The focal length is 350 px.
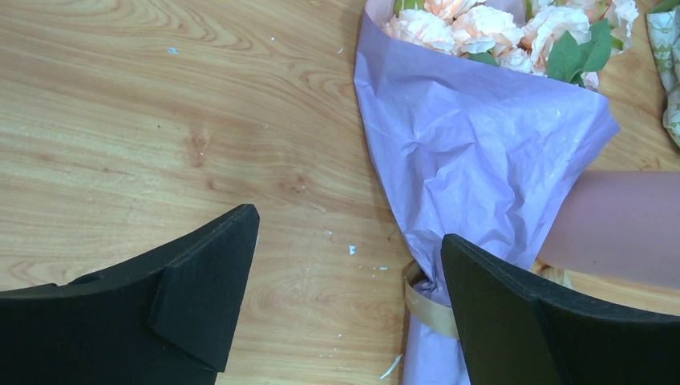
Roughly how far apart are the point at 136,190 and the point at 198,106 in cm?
8.3

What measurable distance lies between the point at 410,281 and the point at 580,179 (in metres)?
0.221

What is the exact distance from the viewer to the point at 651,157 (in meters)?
0.522

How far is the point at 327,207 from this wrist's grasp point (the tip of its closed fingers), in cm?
18.2

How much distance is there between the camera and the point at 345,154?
0.335 meters

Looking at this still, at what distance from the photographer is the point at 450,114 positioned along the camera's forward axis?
1.063 ft

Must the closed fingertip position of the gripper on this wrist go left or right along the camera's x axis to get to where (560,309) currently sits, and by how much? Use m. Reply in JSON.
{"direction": "right", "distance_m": 0.043}

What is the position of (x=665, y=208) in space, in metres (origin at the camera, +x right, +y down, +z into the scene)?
(0.276, 0.011, 0.296)

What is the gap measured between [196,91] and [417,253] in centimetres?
24.2

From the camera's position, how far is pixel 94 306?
0.189ft

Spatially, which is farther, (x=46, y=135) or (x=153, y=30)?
(x=153, y=30)

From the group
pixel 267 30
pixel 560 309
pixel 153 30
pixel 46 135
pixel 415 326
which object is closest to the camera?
pixel 560 309

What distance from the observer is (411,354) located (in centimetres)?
33.8

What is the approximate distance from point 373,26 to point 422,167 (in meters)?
0.130

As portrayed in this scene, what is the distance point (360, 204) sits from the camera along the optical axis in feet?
1.125

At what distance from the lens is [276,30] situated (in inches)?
12.05

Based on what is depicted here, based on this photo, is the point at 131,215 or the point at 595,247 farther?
the point at 595,247

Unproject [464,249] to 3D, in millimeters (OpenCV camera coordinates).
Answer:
(42, 19, 122)

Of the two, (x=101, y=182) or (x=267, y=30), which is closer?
(x=101, y=182)

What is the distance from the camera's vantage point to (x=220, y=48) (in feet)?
0.949

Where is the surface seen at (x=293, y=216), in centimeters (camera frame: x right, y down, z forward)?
(-4.8, 1.9, 31.8)

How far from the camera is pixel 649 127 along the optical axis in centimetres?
51.7

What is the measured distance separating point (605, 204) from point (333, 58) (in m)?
0.302

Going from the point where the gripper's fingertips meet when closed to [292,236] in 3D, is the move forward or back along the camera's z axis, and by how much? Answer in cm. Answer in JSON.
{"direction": "forward", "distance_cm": 16.9}

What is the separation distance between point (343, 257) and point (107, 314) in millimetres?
283

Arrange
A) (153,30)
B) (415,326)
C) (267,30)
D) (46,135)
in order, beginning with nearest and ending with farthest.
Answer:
1. (46,135)
2. (153,30)
3. (267,30)
4. (415,326)

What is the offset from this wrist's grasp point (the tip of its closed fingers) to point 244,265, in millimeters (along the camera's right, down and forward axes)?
(-39, 9, -12)
